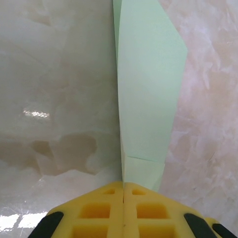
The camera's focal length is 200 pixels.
is point (169, 73) behind point (230, 185) depth-wise
A: No
B: Yes
A
Depth estimate for point (162, 46), please.
A: 0.101 m
B: 0.151 m
B
Not the pixel distance, the real one: how far is the pale green paper near (148, 89) from point (162, 46)?
A: 0.055 m
B: 0.036 m
C: 0.023 m
B
What's nearer the camera in this picture, point (47, 25) or the pale green paper near (148, 89)?
A: point (47, 25)
B: the pale green paper near (148, 89)
A
